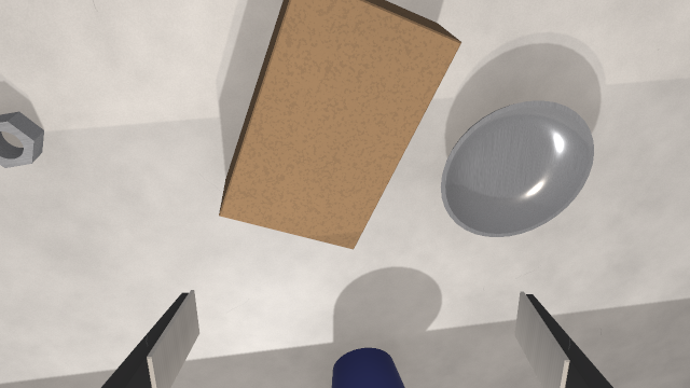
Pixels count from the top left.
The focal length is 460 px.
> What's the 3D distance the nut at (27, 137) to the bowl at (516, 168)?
11.5 in
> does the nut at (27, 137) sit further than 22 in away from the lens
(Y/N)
N
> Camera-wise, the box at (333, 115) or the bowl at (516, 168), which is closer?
the box
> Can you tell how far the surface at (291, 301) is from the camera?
13.9 in
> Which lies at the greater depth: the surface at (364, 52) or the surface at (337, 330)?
the surface at (337, 330)
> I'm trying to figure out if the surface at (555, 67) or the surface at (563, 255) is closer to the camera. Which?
the surface at (555, 67)
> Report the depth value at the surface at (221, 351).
14.8 in
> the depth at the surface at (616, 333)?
16.7 in
